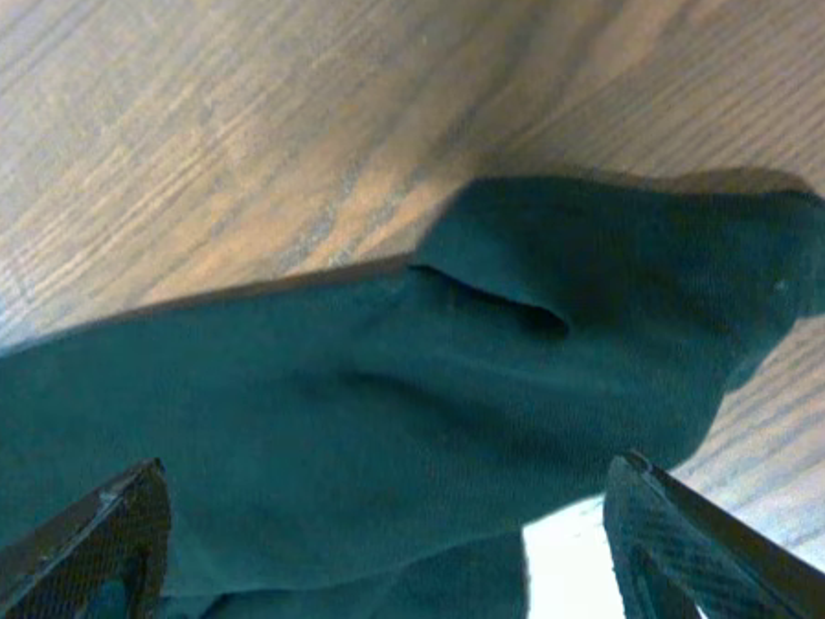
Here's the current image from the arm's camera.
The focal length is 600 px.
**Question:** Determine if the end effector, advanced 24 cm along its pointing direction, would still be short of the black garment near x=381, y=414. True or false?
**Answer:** false

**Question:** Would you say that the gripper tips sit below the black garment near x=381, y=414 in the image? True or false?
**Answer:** true

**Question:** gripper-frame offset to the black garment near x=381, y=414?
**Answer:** left: 0.1 cm, then down: 7.3 cm, then forward: 12.1 cm

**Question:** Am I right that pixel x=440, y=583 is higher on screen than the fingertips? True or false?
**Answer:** false

